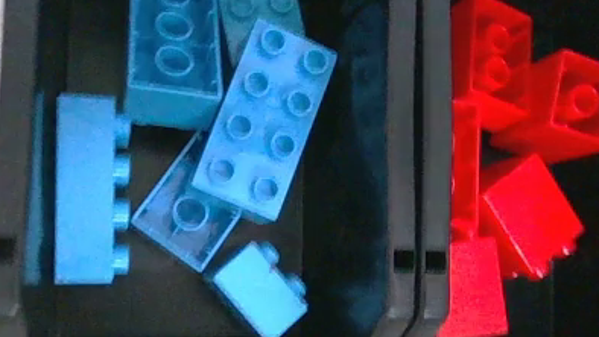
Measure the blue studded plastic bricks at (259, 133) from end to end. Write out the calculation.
Physical size ≈ 6.5 cm
Endpoints: (232, 205), (298, 33)
Size in pixels = √((298 − 232)² + (205 − 33)²) = 184 px
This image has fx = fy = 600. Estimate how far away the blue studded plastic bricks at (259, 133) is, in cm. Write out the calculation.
Distance = focal length × physical size ÷ size in pixels = 600 × 6.5 ÷ 184 = 21.2 cm
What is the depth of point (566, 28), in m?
0.269
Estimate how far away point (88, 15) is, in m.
0.236
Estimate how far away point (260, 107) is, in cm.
20.5
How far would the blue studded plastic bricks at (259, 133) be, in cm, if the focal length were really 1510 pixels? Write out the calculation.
Distance = focal length × physical size ÷ size in pixels = 1510 × 6.5 ÷ 184 = 53.3 cm
